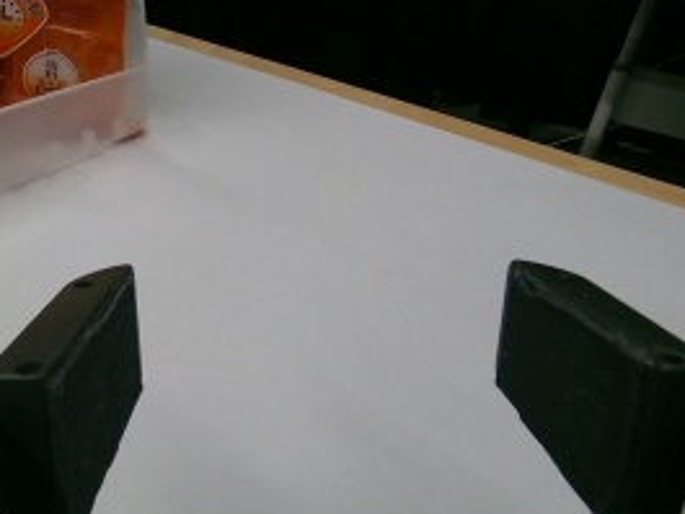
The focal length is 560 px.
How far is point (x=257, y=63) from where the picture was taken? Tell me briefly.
The depth of point (x=257, y=63) is 59.1 centimetres.
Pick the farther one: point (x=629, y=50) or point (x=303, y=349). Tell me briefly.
Of the pair point (x=629, y=50) and point (x=303, y=349), the one farther out is point (x=629, y=50).
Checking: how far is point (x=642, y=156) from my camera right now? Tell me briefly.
The camera is separated from point (x=642, y=156) by 201.2 centimetres.
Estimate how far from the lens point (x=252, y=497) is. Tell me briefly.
Point (x=252, y=497) sits 18.7 centimetres from the camera.
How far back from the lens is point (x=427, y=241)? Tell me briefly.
In camera coordinates, point (x=427, y=241) has a depth of 31.9 centimetres.
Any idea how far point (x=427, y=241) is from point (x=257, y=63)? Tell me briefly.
The distance of point (x=427, y=241) from point (x=257, y=63) is about 36.3 centimetres.
